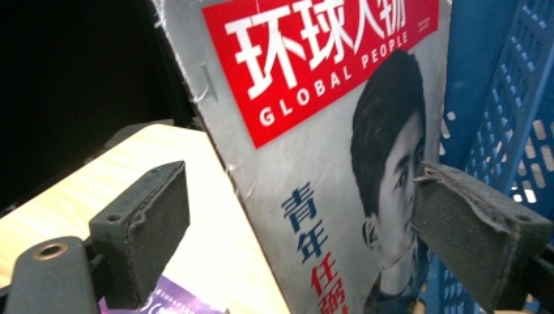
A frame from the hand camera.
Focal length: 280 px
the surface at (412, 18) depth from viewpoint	17.0 centimeters
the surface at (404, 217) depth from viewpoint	19.6 centimeters
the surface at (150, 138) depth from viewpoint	56.1 centimeters
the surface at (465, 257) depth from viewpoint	7.4 centimeters
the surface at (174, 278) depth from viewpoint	30.2 centimeters
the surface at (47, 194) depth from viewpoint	44.6 centimeters
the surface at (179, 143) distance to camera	53.3 centimeters
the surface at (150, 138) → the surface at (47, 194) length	18.9 centimeters
